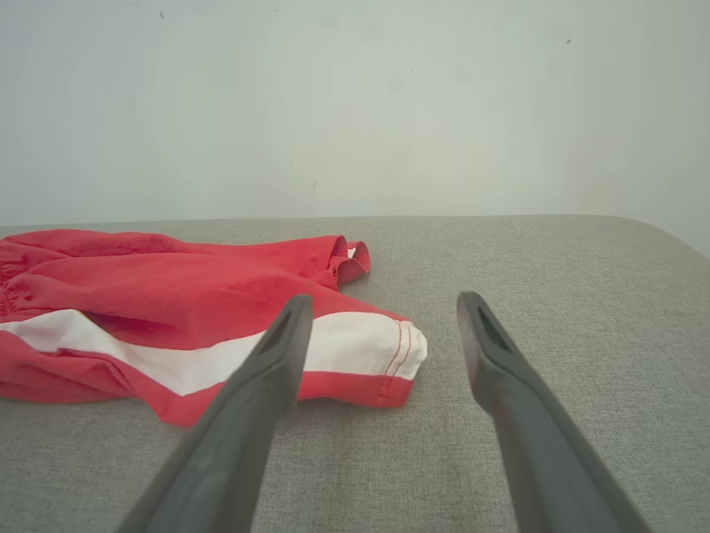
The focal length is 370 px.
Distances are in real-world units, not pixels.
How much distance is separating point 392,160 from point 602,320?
17.49 inches

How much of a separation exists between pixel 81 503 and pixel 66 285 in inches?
6.10

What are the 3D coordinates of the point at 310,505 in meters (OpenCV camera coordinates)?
(-0.021, 0.114, 0.166)

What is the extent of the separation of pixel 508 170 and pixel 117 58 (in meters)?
0.643

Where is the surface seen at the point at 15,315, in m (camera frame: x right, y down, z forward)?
(-0.232, 0.034, 0.265)

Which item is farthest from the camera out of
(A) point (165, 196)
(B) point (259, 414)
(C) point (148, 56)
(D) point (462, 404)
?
(A) point (165, 196)

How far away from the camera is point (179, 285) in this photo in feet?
0.793

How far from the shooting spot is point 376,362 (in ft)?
0.617

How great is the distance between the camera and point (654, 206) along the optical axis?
0.590 metres

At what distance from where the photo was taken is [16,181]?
715mm

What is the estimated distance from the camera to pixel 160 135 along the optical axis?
2.133ft

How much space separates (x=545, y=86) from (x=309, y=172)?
401 mm

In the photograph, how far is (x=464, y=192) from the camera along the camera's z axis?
62.6 cm

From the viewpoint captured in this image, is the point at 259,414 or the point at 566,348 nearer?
the point at 259,414

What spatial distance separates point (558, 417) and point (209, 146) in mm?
685

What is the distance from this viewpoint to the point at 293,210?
2.226 feet

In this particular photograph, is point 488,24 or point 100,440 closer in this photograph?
point 100,440

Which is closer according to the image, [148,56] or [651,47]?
[651,47]

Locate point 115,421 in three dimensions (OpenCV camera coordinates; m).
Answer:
(-0.138, 0.090, 0.215)

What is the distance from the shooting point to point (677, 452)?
16.3 cm

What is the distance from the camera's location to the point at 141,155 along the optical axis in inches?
26.30

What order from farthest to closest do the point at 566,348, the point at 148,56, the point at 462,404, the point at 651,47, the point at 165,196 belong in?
the point at 165,196 > the point at 148,56 > the point at 651,47 > the point at 566,348 > the point at 462,404

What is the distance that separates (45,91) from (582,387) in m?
0.853
